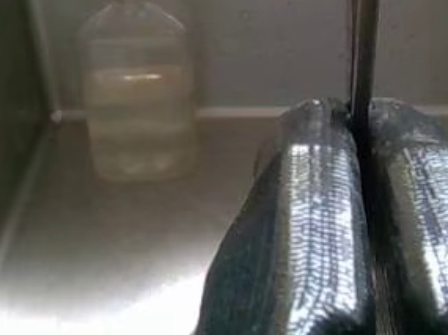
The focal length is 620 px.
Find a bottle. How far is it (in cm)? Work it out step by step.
Location: (134, 44)
Opposite edges: (82, 70), (190, 62)
Apparent size = sqrt((190 - 82)**2 + (70 - 62)**2) = 108 px
Actual size ~ 7.3 cm
Depth = focal length * actual size / apparent size = 620 * 7.3 / 108 = 41.9 cm
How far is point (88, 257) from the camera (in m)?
0.406
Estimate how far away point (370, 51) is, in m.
0.084
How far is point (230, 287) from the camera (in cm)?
6.0
